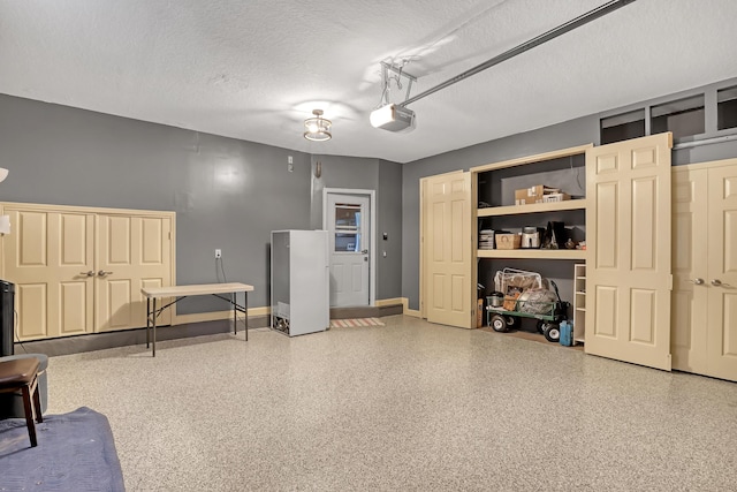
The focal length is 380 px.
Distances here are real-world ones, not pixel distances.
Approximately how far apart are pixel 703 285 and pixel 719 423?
1507 mm

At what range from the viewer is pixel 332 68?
338 cm

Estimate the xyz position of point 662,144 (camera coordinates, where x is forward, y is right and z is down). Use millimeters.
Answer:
(3793, 2956, -1018)

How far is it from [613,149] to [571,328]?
2.17 metres

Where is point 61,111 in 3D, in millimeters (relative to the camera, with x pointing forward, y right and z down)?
(4262, -3464, -1521)

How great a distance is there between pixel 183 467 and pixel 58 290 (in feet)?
10.7

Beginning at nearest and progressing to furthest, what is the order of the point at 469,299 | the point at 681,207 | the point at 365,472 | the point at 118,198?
1. the point at 365,472
2. the point at 681,207
3. the point at 118,198
4. the point at 469,299

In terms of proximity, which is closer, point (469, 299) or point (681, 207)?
point (681, 207)

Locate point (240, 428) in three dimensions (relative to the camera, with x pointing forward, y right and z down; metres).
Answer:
(2.59, -0.88, 1.25)

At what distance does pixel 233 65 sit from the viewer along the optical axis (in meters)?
3.32

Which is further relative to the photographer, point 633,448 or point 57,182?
point 57,182

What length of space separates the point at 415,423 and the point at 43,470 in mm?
2175

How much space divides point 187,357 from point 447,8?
4156 mm

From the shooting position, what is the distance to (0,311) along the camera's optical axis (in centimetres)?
295

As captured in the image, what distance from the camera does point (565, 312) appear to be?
5.02 m

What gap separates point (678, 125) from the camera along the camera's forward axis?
4.09m

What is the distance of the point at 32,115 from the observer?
411 centimetres

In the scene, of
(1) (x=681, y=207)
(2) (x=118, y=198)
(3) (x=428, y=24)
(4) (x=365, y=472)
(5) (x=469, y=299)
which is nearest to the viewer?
(4) (x=365, y=472)

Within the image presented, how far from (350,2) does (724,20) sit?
2.59 metres

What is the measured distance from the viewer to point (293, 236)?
5.28 m

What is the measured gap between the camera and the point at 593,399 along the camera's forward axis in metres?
3.09

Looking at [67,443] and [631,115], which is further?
[631,115]

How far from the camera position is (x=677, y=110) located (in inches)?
158
